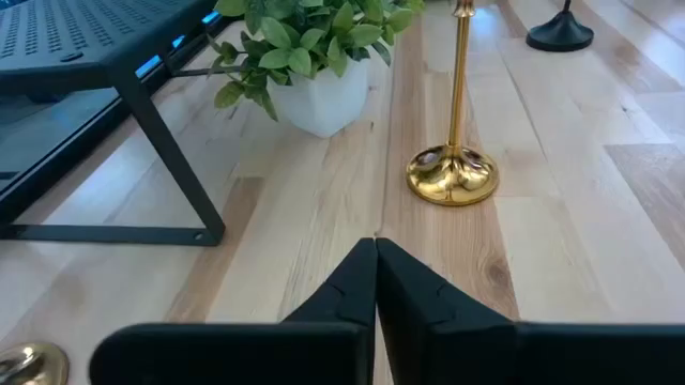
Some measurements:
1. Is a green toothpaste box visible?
no
2. What forward distance along the gripper's axis separates the fingertips from the plant at (310, 43)? Report lengths in centimetres.
About 16.4 centimeters.
3. If I wanted my jaws lined up with the smooth white pot at (325, 102), how far would I slide sideways? Report lengths in centimetres.
From here, 2.8 centimeters left.
